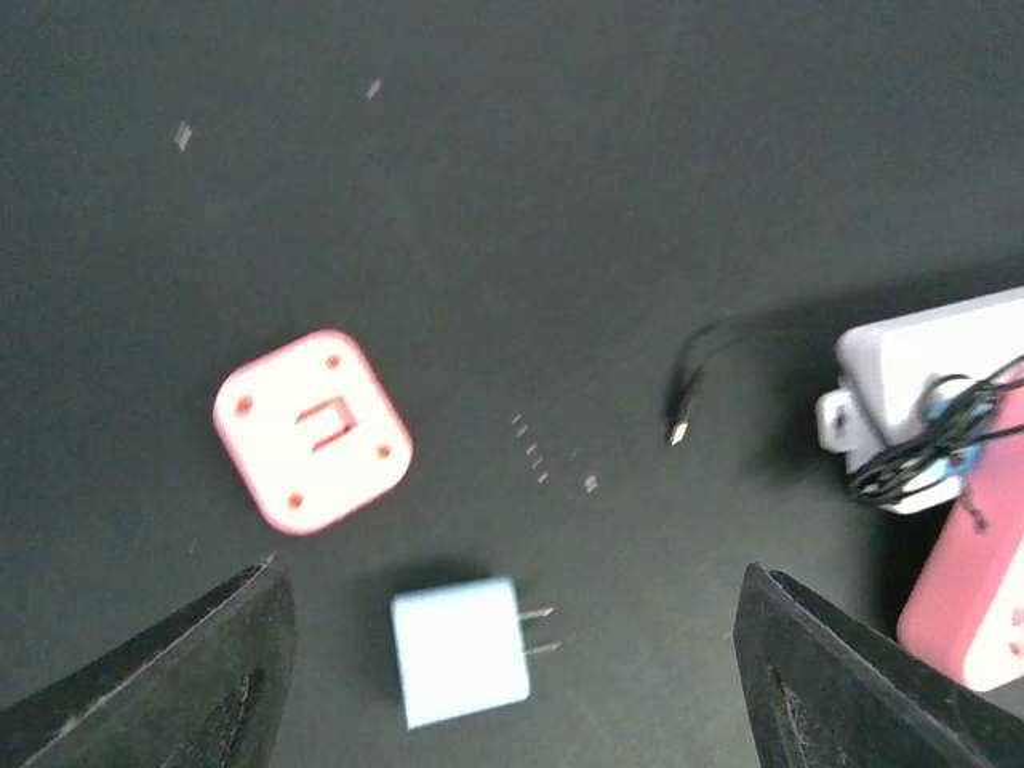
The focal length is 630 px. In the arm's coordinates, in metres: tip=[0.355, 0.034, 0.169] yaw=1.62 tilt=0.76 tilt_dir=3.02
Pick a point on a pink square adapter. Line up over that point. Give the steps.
Pink square adapter: at (314, 428)
Where the gripper would land: (460, 591)
Error right in the image ≈ -0.056 m
Error up in the image ≈ 0.057 m
Image right, in the arm's axes = (cos(yaw), sin(yaw)) = (cos(1.62), sin(1.62)) = (-0.049, 0.999)
Image up, in the arm's axes = (-sin(yaw), cos(yaw)) = (-0.999, -0.049)
Move = error right * image right + error up * image up = -0.056 * (-0.049, 0.999) + 0.057 * (-0.999, -0.049) = (-0.054, -0.059) m
Target = tip + move = (0.355, 0.034) + (-0.054, -0.059) = (0.301, -0.025) m
Length of the move = sqrt((-0.054)^2 + (-0.059)^2) = 0.080 m
Already lined up (within 0.02 m)? 0.080 >= 0.02, so no
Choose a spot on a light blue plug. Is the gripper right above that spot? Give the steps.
Light blue plug: at (463, 650)
Where the gripper would land: (460, 591)
Error right in the image ≈ 0.001 m
Error up in the image ≈ -0.019 m
Image right, in the arm's axes = (cos(yaw), sin(yaw)) = (cos(1.62), sin(1.62)) = (-0.049, 0.999)
Image up, in the arm's axes = (-sin(yaw), cos(yaw)) = (-0.999, -0.049)
Move = error right * image right + error up * image up = 0.001 * (-0.049, 0.999) + (-0.019) * (-0.999, -0.049) = (0.019, 0.002) m
Target = tip + move = (0.355, 0.034) + (0.019, 0.002) = (0.374, 0.036) m
Length of the move = sqrt(0.019^2 + 0.002^2) = 0.019 m
Lined up (within 0.02 m)? 0.019 < 0.02, so yes
